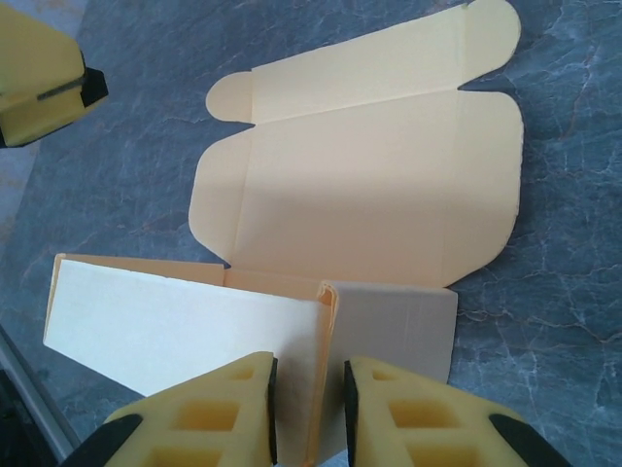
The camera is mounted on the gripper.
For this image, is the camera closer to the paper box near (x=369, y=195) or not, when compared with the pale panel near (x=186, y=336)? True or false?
False.
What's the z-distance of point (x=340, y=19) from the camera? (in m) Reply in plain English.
In this image, the depth of point (x=340, y=19) is roughly 0.245 m.
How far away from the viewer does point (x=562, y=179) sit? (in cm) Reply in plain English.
Looking through the camera, point (x=562, y=179) is about 15.5 cm away.
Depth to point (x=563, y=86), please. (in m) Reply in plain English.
Point (x=563, y=86) lies at roughly 0.161 m from the camera.
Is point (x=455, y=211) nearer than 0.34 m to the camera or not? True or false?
True.
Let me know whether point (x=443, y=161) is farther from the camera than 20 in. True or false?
False.
